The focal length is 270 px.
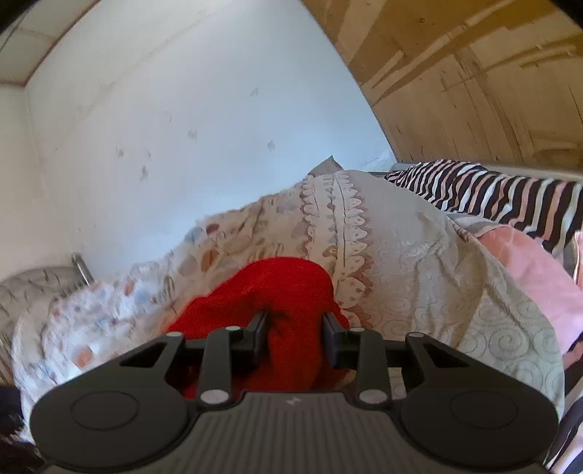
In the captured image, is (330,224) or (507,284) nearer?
(507,284)

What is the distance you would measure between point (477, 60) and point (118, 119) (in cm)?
192.1

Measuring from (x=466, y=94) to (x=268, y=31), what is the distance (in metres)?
1.255

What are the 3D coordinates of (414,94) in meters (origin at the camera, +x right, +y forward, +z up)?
(0.455, 0.826, 0.607)

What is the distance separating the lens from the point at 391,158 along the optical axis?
4.631 ft

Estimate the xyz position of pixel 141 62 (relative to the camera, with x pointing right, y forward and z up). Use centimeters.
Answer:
(-100.7, 123.6, 125.9)

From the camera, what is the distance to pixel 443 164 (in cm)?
51.4

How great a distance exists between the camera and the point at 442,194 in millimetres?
471

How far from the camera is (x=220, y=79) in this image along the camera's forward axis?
1302 millimetres

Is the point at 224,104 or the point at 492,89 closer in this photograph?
the point at 492,89

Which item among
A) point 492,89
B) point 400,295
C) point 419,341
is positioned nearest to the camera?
point 419,341

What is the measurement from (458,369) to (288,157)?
4.910 ft

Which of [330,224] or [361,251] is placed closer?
[361,251]

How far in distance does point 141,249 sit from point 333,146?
138.8 cm

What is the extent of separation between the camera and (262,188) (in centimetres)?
150.2

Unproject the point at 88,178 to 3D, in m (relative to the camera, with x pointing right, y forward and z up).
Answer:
(-1.478, 1.476, 0.542)

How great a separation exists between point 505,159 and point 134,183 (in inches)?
74.26

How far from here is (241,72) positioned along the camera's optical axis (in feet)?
4.224

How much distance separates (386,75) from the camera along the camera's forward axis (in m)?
0.932

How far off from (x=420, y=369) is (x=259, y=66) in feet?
5.435

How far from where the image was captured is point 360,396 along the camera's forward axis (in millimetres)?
57

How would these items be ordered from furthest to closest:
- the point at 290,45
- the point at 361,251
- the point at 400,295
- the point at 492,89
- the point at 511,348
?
the point at 290,45 > the point at 492,89 > the point at 361,251 > the point at 400,295 > the point at 511,348

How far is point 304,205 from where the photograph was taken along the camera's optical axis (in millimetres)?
622
